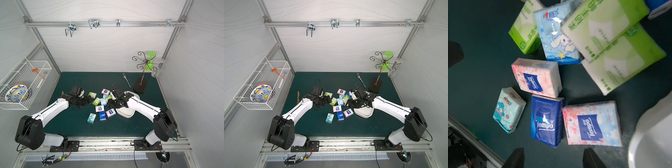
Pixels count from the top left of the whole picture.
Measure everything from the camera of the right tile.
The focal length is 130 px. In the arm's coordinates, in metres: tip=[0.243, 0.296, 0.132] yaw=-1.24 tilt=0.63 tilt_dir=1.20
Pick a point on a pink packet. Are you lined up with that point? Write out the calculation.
Pink packet: pixel (592, 125)
Where the gripper would land if it went straight down: (585, 121)
Error right in the image ≈ 0.009 m
Error up in the image ≈ -0.003 m
Image right, in the arm's axes = (cos(yaw), sin(yaw)) = (cos(-1.24), sin(-1.24)) = (0.325, -0.946)
Image up, in the arm's axes = (-sin(yaw), cos(yaw)) = (0.946, 0.325)
Move = error right × image right + error up × image up = 0.009 × (0.325, -0.946) + (-0.003) × (0.946, 0.325) = (0.000, -0.009) m
New position = tip + move = (0.243, 0.296) + (0.000, -0.009) = (0.243, 0.287) m
Length of the move = √(0.000² + (-0.009)²) = 0.009 m
Lined up (within 0.02 m)? 0.009 < 0.02, so yes
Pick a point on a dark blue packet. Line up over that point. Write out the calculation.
Dark blue packet: pixel (546, 120)
Where the gripper would land if it went straight down: (585, 121)
Error right in the image ≈ -0.060 m
Error up in the image ≈ -0.008 m
Image right, in the arm's axes = (cos(yaw), sin(yaw)) = (cos(-1.24), sin(-1.24)) = (0.325, -0.946)
Image up, in the arm's axes = (-sin(yaw), cos(yaw)) = (0.946, 0.325)
Move = error right × image right + error up × image up = -0.060 × (0.325, -0.946) + (-0.008) × (0.946, 0.325) = (-0.027, 0.054) m
New position = tip + move = (0.243, 0.296) + (-0.027, 0.054) = (0.216, 0.350) m
Length of the move = √((-0.027)² + 0.054²) = 0.060 m
Lined up to begin with (within 0.02 m)? 0.060 ≥ 0.02, so no
